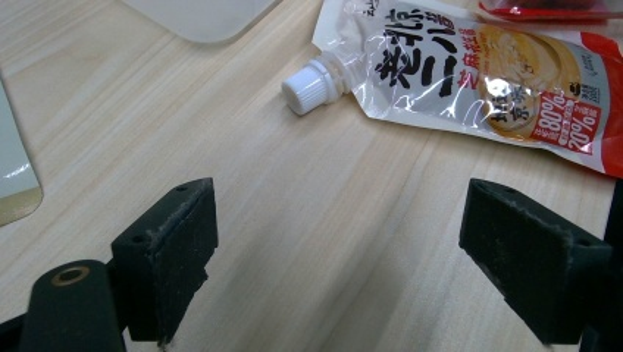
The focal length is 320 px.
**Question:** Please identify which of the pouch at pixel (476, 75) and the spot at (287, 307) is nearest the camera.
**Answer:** The spot at (287, 307)

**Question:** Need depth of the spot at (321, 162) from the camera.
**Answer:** About 142 mm

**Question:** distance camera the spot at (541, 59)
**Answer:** About 152 mm

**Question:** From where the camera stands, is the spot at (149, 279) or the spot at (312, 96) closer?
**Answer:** The spot at (149, 279)

